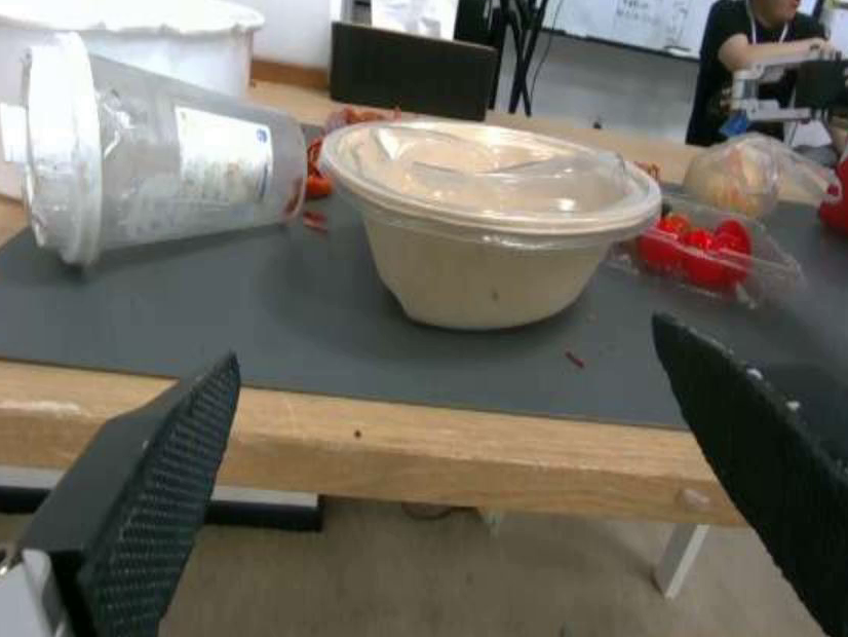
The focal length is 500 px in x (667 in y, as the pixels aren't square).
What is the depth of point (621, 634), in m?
1.07
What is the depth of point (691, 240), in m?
0.37
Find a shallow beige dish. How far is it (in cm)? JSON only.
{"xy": [492, 222], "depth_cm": 21.8}
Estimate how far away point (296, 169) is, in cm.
33.0
